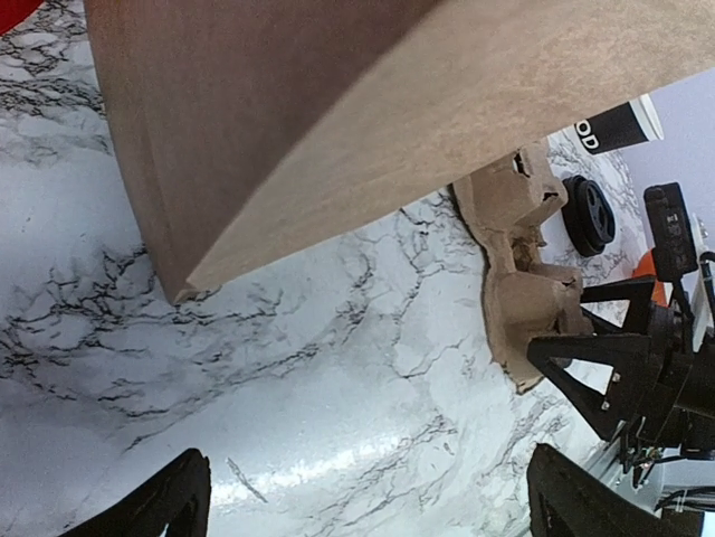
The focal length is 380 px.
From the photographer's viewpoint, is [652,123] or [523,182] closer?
[523,182]

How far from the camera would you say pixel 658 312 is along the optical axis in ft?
0.620

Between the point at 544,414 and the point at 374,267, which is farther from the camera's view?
the point at 544,414

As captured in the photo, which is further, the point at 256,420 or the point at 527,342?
the point at 527,342

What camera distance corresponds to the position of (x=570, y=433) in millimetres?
297

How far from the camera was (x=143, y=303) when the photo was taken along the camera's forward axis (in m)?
0.136

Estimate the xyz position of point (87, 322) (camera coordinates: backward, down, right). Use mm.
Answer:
(-122, 19, -110)

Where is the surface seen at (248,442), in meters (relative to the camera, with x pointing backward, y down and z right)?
(-0.150, 0.073, -0.051)

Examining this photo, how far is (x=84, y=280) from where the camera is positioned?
0.405ft

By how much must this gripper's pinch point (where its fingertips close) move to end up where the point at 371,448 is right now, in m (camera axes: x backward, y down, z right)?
(-0.090, 0.036, 0.003)

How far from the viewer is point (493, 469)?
0.759ft

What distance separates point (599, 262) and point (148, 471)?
0.457 metres

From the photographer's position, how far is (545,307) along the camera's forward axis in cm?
22.2

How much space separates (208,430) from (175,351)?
0.118 feet

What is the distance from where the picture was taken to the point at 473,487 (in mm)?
219

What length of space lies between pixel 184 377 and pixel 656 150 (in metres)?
0.815

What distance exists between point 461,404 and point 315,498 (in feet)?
0.356

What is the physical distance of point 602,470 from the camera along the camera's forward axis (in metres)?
0.342

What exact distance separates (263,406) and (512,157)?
0.680 feet

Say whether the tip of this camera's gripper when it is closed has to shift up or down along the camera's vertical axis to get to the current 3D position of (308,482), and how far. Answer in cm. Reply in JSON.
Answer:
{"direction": "down", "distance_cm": 4.6}

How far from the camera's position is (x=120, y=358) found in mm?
127

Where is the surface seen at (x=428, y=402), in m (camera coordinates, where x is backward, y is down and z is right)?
(-0.208, 0.073, 0.037)

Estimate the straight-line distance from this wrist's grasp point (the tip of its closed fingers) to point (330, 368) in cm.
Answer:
8.8

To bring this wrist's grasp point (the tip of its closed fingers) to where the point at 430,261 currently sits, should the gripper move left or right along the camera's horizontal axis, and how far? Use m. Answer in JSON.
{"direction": "right", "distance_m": 0.039}

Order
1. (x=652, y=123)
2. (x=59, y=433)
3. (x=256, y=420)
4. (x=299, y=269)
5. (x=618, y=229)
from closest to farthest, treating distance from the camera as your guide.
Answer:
1. (x=59, y=433)
2. (x=256, y=420)
3. (x=299, y=269)
4. (x=652, y=123)
5. (x=618, y=229)

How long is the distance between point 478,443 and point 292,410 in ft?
0.443

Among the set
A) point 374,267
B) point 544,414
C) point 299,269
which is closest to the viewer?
point 299,269
